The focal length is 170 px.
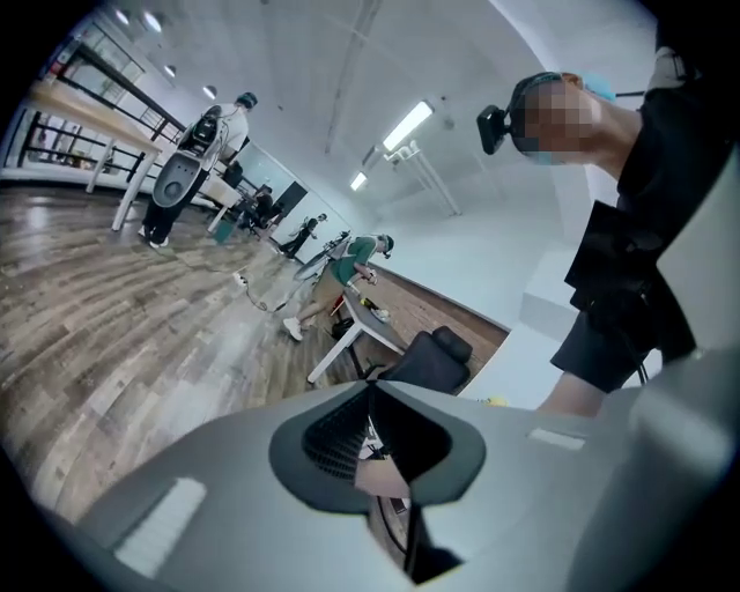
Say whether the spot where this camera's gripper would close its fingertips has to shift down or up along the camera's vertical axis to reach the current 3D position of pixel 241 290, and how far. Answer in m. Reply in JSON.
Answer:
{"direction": "up", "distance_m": 0.112}

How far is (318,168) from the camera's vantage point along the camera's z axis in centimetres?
454.7

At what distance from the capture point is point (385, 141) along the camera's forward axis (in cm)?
222.6

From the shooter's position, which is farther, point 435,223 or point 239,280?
point 435,223

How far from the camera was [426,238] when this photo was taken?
9.151ft

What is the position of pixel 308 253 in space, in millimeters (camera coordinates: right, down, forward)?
(-1889, -1302, 5153)

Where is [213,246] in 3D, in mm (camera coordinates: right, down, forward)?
(-2178, -687, 1916)

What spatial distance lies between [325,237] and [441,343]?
15.848 ft

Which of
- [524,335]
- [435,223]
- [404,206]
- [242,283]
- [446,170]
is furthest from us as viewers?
[404,206]

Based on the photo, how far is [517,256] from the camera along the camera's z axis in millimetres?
1324

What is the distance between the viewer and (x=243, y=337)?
4.096ft

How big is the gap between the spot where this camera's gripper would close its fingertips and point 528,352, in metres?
1.253

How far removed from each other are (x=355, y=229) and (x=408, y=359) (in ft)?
16.295

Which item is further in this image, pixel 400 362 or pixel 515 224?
pixel 515 224

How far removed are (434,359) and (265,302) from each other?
197.7 cm

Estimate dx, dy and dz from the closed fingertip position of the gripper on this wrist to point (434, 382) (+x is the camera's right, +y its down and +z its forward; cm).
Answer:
(46.9, 58.5, 106.3)

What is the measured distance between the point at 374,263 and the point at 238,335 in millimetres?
3037

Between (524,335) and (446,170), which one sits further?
(446,170)

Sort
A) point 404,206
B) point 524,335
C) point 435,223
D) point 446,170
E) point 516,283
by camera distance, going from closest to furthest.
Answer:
point 524,335
point 516,283
point 446,170
point 435,223
point 404,206

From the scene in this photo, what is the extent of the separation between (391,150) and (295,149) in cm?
409.6

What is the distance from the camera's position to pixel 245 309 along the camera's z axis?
5.120 feet

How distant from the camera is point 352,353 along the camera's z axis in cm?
255.5

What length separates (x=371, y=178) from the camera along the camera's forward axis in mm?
3955

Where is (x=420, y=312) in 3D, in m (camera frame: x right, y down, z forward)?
(0.620, 0.206, 2.082)

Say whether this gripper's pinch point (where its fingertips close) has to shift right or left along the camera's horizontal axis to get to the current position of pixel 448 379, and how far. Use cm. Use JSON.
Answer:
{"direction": "right", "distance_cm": 56.8}

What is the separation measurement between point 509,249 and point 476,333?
91.5cm

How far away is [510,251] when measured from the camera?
4.635 feet
